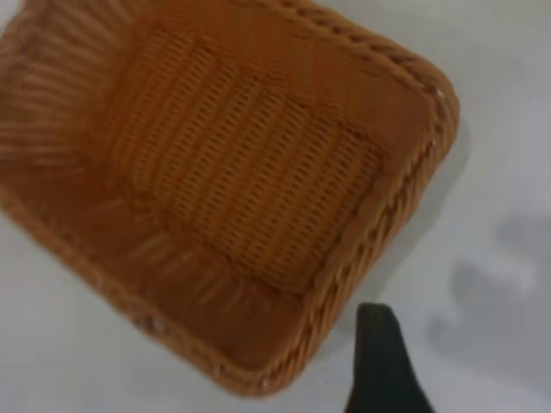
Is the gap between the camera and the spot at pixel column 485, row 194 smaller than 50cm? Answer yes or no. Yes
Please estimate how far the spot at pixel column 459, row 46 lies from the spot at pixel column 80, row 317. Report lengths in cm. 35cm
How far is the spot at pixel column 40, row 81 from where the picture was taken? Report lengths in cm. It's about 38cm away.
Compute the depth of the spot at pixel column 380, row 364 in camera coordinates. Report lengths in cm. 10cm or so.
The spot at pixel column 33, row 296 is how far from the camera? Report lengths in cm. I'd say 44cm.
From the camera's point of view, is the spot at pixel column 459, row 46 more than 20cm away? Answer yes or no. Yes
